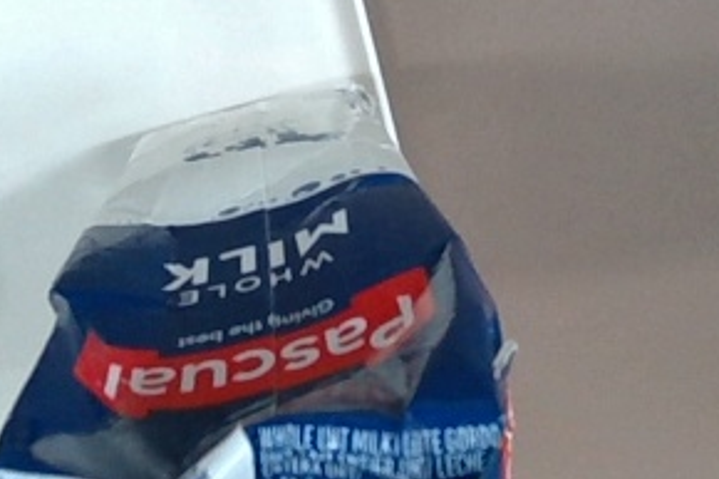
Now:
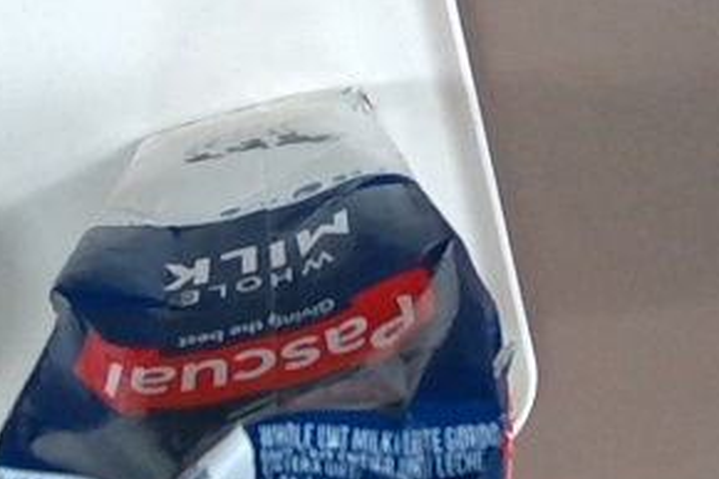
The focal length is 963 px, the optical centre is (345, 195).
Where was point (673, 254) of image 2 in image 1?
[578, 259]
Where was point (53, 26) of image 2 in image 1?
[8, 53]
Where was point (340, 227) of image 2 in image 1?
moved
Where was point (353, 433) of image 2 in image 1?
moved
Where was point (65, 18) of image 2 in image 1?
[19, 47]
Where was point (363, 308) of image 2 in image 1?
moved
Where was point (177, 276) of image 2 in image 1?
moved
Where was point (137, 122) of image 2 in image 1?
[85, 140]
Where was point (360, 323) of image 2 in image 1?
moved
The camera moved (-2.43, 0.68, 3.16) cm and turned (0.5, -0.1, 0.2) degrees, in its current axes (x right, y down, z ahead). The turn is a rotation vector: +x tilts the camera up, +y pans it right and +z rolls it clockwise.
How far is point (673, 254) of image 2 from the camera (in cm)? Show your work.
Match in image 1: (578, 259)
Lens distortion: small
Corrected for the turn = (578, 259) rotated by (-0.5, 0.1, -0.2) degrees = (580, 267)
Parallax in x = 580 - 673 = -93 px
Pixels from centre = 580 - 345 = 235 px
Depth = (focal length * move right - pixels from centre * move ahead) / parallax = (963 * (-2.43) - 235 * 3.16) / (-93) = (-2340.09 - 742.6) / (-93) = -3082.69 / (-93) = 33.1 cm
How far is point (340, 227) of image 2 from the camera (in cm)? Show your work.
Match in image 1: it moved, so can't triangulate
Depth by eye ~ 13.8 cm
